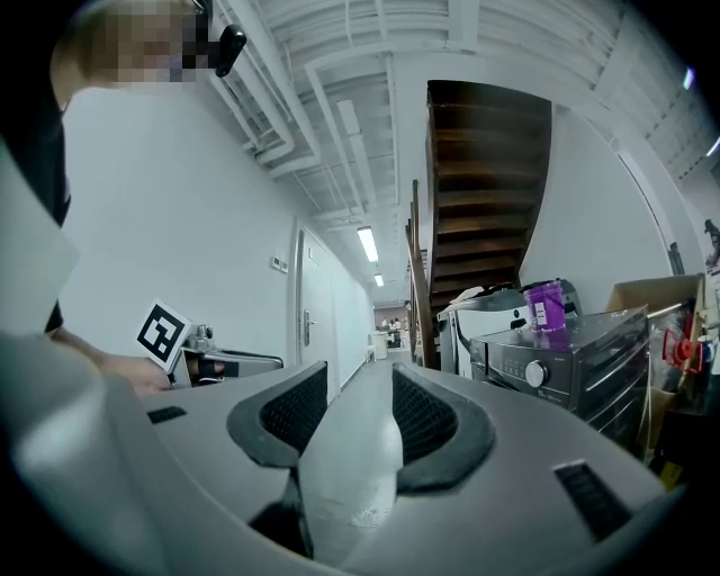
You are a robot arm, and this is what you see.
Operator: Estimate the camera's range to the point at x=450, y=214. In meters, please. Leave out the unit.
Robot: 1.48
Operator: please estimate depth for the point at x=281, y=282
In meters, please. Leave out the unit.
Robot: 1.35
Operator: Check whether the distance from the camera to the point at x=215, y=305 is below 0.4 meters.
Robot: no
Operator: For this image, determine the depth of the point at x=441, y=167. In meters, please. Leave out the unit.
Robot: 1.18
